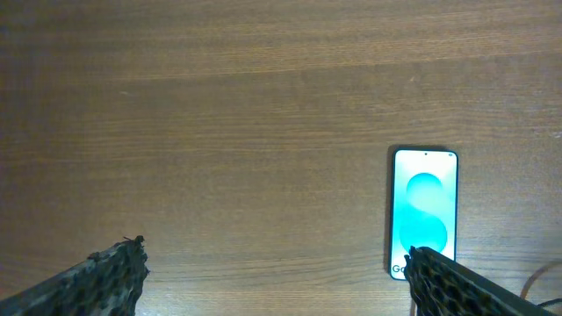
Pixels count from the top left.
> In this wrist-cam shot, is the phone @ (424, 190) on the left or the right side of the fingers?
right
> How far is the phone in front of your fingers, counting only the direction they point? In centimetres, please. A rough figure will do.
22
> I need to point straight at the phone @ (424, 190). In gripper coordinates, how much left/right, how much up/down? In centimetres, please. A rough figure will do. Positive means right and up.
[17, -11]
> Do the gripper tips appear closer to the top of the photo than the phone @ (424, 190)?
no
